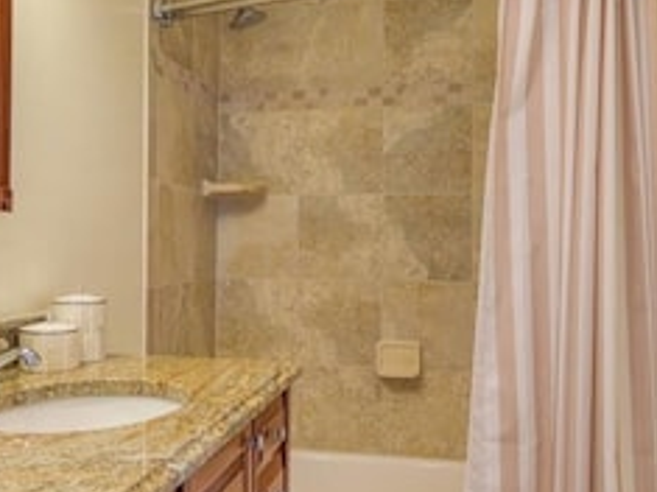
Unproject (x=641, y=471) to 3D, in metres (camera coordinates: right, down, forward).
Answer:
(0.79, 0.58, 1.88)

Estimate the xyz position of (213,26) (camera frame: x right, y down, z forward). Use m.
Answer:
(-0.47, -0.87, 2.79)

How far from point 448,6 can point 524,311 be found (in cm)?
136

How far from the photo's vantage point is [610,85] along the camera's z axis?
1.94 m

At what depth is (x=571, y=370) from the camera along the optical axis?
1922 millimetres

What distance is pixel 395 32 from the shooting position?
280cm

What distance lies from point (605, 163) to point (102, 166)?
1343 mm

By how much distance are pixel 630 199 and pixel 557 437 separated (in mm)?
659

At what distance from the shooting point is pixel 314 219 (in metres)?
2.83

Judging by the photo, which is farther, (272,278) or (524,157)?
(272,278)

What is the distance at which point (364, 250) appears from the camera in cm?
281

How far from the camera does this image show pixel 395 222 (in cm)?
279

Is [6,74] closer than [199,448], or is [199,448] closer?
[199,448]

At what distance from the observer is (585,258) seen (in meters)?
1.93

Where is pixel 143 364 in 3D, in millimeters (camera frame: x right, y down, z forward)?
(-422, 269, 1560)

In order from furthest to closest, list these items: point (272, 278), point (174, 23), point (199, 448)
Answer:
point (272, 278), point (174, 23), point (199, 448)

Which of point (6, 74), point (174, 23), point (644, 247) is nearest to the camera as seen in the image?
point (6, 74)

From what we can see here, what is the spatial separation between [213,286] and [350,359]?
623mm

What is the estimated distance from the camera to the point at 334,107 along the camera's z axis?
111 inches

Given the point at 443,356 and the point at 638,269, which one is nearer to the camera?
the point at 638,269

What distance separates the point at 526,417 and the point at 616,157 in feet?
2.39

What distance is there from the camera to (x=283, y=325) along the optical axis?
2841 millimetres

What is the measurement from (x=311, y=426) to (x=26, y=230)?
160 cm
